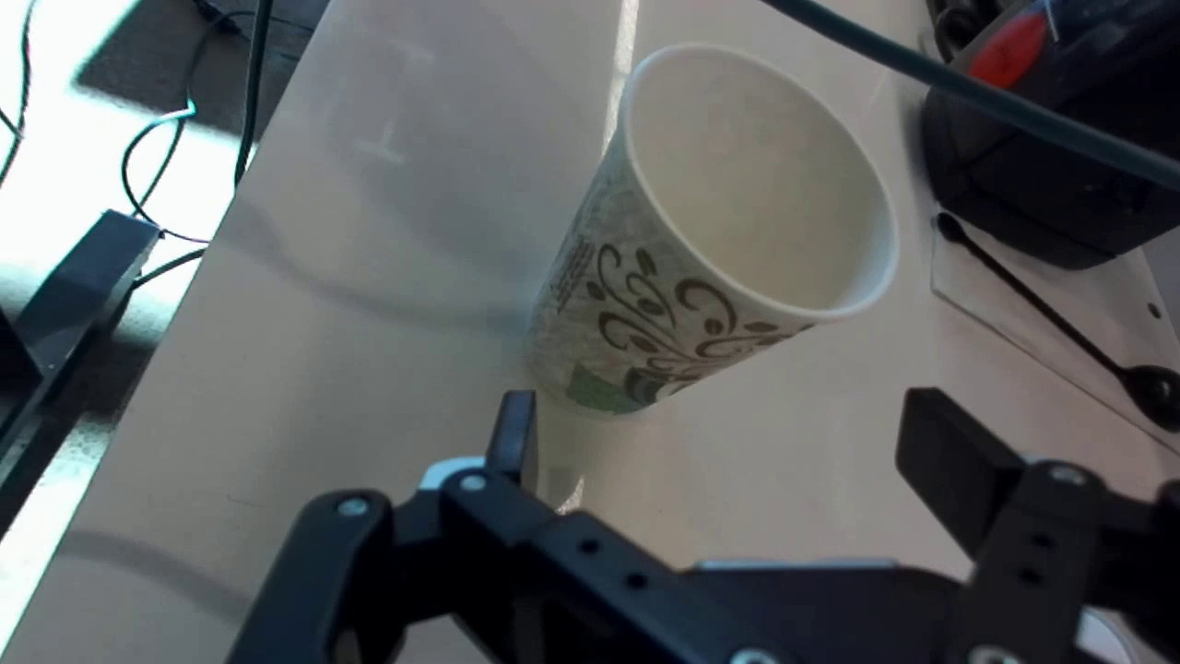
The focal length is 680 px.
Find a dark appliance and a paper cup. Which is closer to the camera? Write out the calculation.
Dark appliance: at (1042, 165), depth ≈ 39.0 cm
Paper cup: at (637, 322), depth ≈ 18.7 cm
Depths: 18.7 < 39.0
Closer: paper cup
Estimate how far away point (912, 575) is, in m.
0.095
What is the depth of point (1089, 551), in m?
0.090
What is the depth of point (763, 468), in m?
0.281
